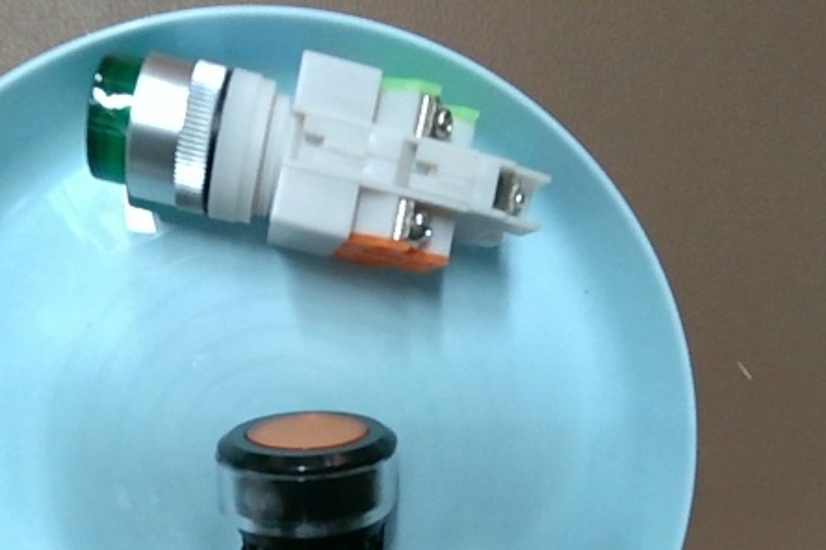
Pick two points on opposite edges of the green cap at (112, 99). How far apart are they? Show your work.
True size ≈ 2.1 cm
Endpoints: (101, 176), (119, 57)
Size in pixels = √((119 − 101)² + (176 − 57)²) = 120 px
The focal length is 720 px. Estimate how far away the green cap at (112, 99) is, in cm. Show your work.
Distance from the camera = focal length × true size ÷ size in pixels = 720 × 2.1 ÷ 120 = 12.6 cm
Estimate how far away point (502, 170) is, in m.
0.132
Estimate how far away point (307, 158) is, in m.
0.125
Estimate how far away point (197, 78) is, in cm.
12.6
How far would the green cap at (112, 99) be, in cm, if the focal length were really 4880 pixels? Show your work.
Distance from the camera = focal length × true size ÷ size in pixels = 4880 × 2.1 ÷ 120 = 85.4 cm
